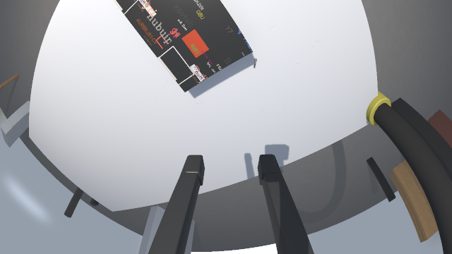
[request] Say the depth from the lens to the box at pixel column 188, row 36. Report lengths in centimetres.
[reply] 22.2 centimetres
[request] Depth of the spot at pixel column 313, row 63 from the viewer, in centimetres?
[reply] 27.1 centimetres
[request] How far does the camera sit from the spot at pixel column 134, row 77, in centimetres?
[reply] 29.6 centimetres
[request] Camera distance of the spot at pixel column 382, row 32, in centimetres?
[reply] 65.6 centimetres
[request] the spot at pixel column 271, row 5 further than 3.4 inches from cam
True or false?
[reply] True
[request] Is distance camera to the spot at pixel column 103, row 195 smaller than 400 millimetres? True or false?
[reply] False
